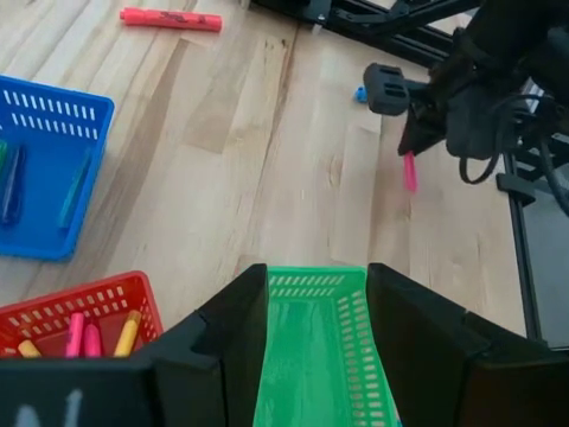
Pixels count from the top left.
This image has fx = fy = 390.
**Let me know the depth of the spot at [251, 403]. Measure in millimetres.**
83 mm.

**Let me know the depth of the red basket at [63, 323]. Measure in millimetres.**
294 mm.

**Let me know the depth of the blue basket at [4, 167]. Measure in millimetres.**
347 mm.

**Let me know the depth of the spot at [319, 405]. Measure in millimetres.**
331 mm.

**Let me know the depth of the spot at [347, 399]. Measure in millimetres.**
338 mm.

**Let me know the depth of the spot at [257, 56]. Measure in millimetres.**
502 mm.

